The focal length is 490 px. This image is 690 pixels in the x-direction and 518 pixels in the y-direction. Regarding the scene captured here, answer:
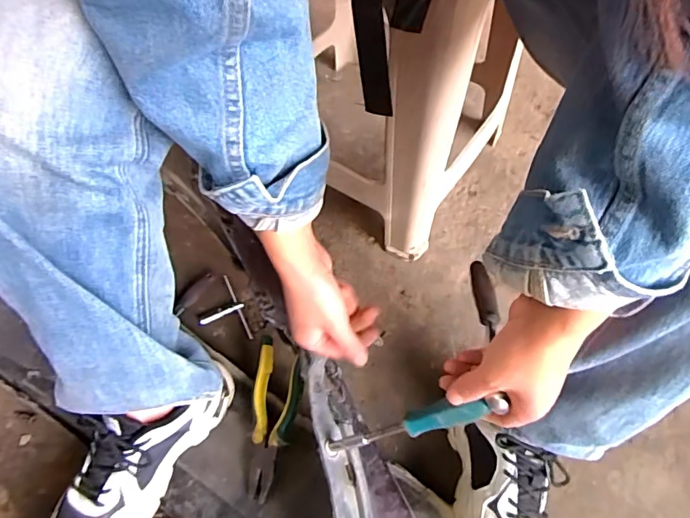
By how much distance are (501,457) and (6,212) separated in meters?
0.52

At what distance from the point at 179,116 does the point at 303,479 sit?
1.499 ft

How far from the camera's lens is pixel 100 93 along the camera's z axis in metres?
0.32

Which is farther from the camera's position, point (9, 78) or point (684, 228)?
point (9, 78)

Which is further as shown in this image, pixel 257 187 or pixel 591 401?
pixel 591 401

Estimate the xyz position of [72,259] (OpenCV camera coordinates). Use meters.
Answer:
(-0.212, 0.000, 0.382)

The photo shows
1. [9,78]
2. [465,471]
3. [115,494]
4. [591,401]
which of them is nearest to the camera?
[9,78]

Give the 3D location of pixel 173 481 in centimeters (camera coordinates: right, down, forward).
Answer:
(-20.8, 27.1, 59.3)

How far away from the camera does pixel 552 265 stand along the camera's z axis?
11.37 inches

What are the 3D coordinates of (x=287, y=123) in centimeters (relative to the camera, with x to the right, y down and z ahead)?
(-4.1, -9.7, 34.8)

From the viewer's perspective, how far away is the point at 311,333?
17.87 inches

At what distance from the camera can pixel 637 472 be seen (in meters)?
0.63

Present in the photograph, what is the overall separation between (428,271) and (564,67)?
432 mm

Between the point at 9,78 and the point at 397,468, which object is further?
the point at 397,468

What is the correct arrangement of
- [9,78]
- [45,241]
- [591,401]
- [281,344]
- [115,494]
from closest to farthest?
[9,78] < [45,241] < [591,401] < [115,494] < [281,344]

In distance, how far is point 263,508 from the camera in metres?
0.58

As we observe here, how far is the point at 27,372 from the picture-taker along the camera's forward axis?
627 millimetres

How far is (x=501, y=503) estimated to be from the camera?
1.690 feet

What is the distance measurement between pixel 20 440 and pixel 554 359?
0.65 m

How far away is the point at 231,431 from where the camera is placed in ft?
2.06

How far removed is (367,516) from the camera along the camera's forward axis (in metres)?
0.48

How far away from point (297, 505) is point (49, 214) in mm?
430

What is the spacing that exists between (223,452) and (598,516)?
0.48 metres
